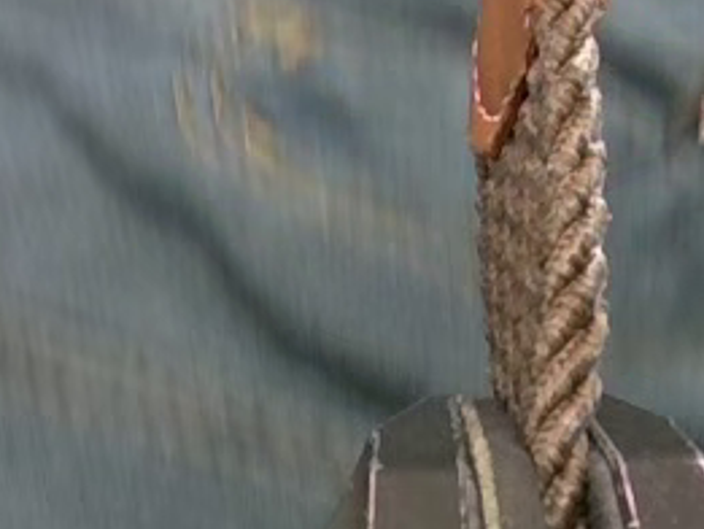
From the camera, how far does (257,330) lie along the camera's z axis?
162 millimetres

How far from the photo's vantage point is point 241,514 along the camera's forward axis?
0.146m

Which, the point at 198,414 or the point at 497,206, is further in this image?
the point at 198,414

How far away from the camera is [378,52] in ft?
0.630

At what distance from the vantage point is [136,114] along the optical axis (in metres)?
0.190

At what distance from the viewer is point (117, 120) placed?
189 mm

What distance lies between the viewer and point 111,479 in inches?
5.92

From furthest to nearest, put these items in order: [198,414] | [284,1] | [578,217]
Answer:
1. [284,1]
2. [198,414]
3. [578,217]

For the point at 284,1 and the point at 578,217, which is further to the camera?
the point at 284,1

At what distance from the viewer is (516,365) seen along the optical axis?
0.082 metres

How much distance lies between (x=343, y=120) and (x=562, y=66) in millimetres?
100

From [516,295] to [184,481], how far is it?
7.9 centimetres

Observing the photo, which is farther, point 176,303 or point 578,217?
point 176,303

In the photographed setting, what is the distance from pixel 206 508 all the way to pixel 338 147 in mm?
64

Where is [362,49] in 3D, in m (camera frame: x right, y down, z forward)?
(0.002, -0.037, 0.193)

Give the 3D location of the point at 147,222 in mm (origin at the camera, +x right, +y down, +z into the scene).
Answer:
(-32, -6, 176)

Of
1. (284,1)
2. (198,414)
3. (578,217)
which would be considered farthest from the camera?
(284,1)

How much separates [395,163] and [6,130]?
67 mm

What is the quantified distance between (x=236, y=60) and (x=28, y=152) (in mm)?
38

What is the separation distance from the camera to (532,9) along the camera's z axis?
89 mm

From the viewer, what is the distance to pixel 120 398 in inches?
6.21

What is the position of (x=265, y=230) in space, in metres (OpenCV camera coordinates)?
(-0.013, -0.005, 0.171)

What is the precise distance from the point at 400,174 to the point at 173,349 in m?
0.045
